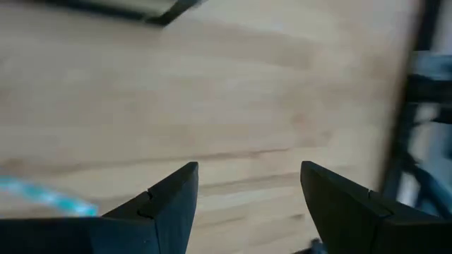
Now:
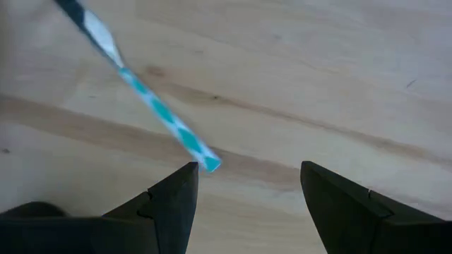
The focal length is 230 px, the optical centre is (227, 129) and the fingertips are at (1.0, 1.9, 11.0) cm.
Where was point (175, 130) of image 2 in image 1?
[49, 200]
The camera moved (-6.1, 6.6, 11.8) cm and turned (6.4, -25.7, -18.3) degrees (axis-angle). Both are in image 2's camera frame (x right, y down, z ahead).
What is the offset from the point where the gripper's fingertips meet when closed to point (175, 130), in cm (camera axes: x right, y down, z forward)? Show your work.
In image 1: (49, 200)
Lens distortion: small
Without the rotation = (49, 200) rotated by (-6.4, 25.7, 18.3) degrees = (161, 176)
Disparity in y = 176 − 130 = 46 px
Pixels from centre = 176 − 129 = 47 px
Depth = (focal length × move down − pixels from centre × move ahead) ÷ disparity = (230 × 6.6 − 47 × 11.8) ÷ 46 = (1518 − 554.6) ÷ 46 = 963.4 ÷ 46 = 20.9 cm
Right of the camera = (x − centre x) × depth ÷ focal length = (175 − 227) × 20.9 ÷ 230 = -4.7 cm
Down from the camera = (y − centre y) × depth ÷ focal length = (130 − 129) × 20.9 ÷ 230 = 0.1 cm
Offset = (right, down, depth) − fingertips = (-4.7, 0.1, 20.9) − (1.0, 1.9, 11.0) = (-5.7, -1.8, 9.9) cm
Is that point where the fingertips would close? no
